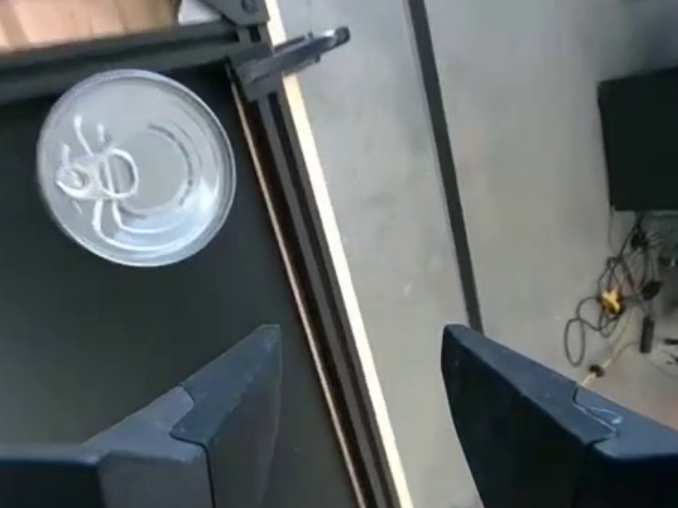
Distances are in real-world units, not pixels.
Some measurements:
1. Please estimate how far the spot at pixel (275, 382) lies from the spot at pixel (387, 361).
About 1.48m.
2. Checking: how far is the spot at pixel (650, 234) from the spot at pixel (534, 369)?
About 2.99m.
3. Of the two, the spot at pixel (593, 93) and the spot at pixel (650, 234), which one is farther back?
The spot at pixel (650, 234).
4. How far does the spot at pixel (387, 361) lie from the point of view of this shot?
About 1.53m.
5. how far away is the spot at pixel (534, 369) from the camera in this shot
About 0.08m.
